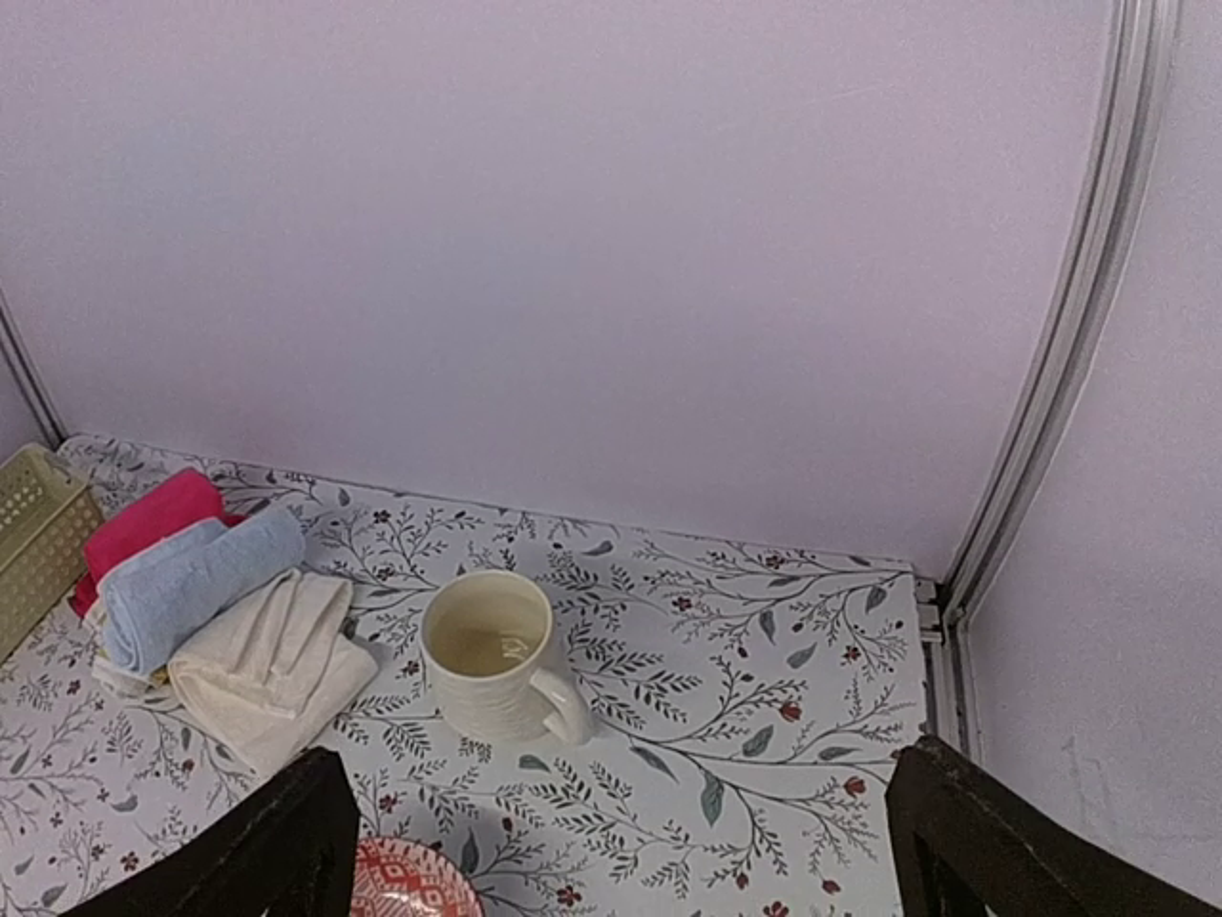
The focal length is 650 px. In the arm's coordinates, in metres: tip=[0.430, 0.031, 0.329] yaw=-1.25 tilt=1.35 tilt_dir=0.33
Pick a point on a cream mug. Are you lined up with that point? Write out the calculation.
Cream mug: at (499, 686)
Spot straight below the gripper: below the picture
Error right in the picture: about -0.080 m
Error up in the picture: about 0.169 m
Picture right, in the arm's axes = (cos(yaw), sin(yaw)) = (cos(-1.25), sin(-1.25)) = (0.315, -0.949)
Picture up, in the arm's axes = (-sin(yaw), cos(yaw)) = (0.949, 0.315)
Move = error right * picture right + error up * picture up = -0.080 * (0.315, -0.949) + 0.169 * (0.949, 0.315) = (0.135, 0.129) m
New position = tip + move = (0.430, 0.031) + (0.135, 0.129) = (0.565, 0.160) m
Distance to move = sqrt(0.135^2 + 0.129^2) = 0.187 m
Lined up (within 0.02 m)? 0.187 >= 0.02, so no
